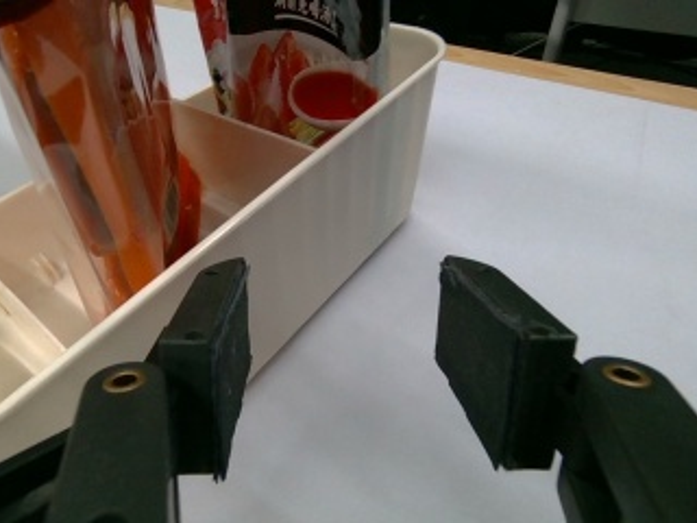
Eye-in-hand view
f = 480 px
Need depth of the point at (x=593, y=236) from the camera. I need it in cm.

25.9

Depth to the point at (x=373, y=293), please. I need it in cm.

23.1

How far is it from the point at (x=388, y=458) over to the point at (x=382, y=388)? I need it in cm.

2.8

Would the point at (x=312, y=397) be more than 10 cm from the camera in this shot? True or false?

true

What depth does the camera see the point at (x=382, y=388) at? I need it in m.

0.196

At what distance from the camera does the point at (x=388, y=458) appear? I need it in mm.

177

